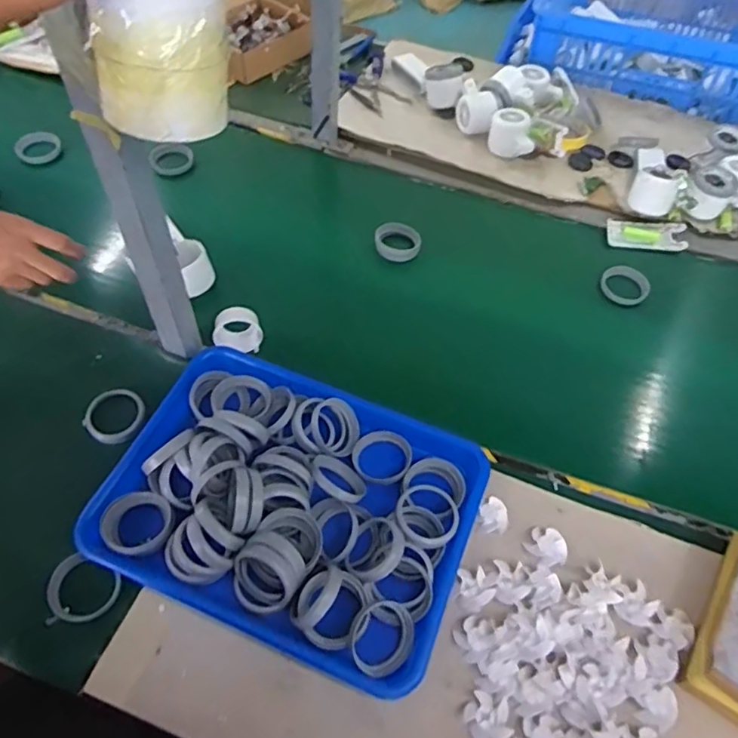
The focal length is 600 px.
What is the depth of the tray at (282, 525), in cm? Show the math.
Edge pixels: (113, 467), (440, 626)
Physical size: about 35.4 cm
Apparent size = sqrt((440 - 113)^2 + (626 - 467)^2) = 364 px
Distance from the camera = focal length * physical size / apparent size = 600 * 35.4 / 364 = 58.4 cm
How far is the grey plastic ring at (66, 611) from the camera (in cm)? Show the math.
Edge pixels: (45, 589), (121, 589)
Physical size: about 6.9 cm
Apparent size = 121 - 45 = 76 px
Distance from the camera = focal length * physical size / apparent size = 600 * 6.9 / 76 = 54.5 cm
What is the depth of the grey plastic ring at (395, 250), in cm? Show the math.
Edge pixels: (373, 242), (421, 242)
Physical size: about 6.5 cm
Apparent size = 421 - 373 = 48 px
Distance from the camera = focal length * physical size / apparent size = 600 * 6.5 / 48 = 81.2 cm
